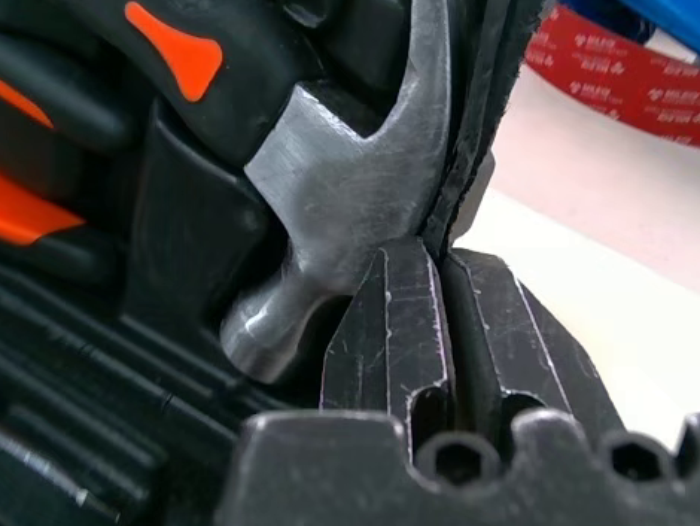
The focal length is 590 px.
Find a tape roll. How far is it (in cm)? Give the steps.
Pixel: (688, 105)
Edge pixels: (649, 132), (678, 59)
Span in pixels = sqrt((678 - 649)**2 + (132 - 59)**2) = 79 px
True span ~ 4.2 cm
Distance = focal length * true span / span in pixels = 590 * 4.2 / 79 = 31.4 cm
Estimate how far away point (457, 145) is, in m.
0.10
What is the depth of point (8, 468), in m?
0.09
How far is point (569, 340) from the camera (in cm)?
6.4
